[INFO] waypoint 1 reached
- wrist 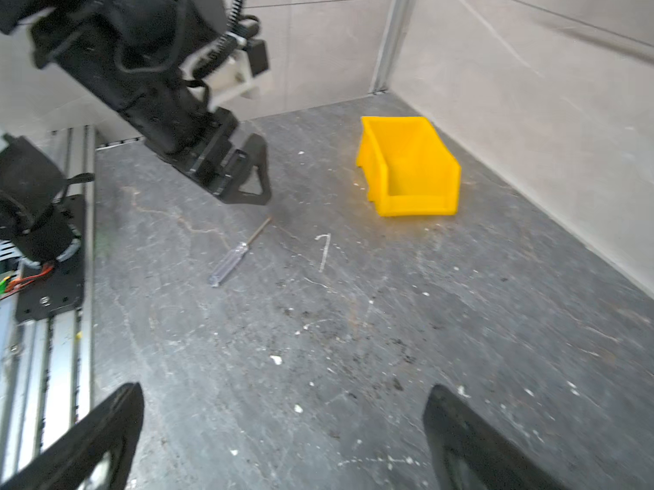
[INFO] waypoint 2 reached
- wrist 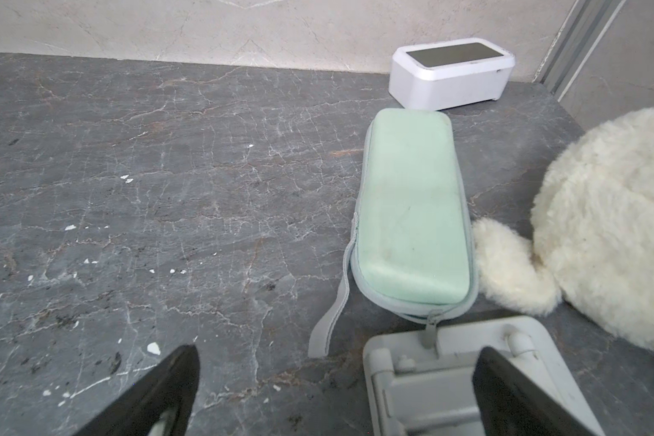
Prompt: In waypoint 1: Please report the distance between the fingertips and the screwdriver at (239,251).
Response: It's 33.6 cm.

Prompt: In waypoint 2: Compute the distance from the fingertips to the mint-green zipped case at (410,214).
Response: Something like 11.2 cm.

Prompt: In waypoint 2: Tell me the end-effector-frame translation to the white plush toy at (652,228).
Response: It's 15.1 cm to the right, 1.3 cm up and 5.1 cm forward.

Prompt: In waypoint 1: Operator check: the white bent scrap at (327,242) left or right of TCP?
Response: Easy: right.

